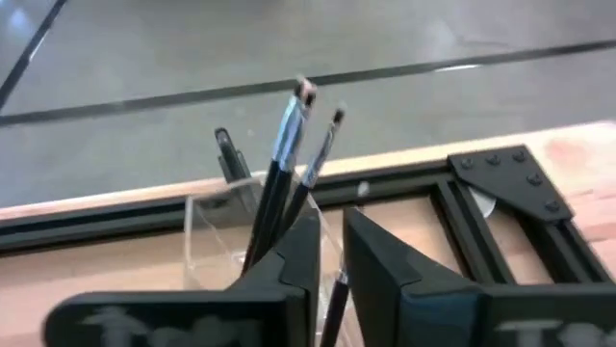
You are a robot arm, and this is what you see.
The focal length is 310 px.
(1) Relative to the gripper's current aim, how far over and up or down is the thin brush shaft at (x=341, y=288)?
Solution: Correction is 3 mm right and 30 mm down.
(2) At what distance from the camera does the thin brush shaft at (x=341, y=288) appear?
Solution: I'd estimate 121 mm.
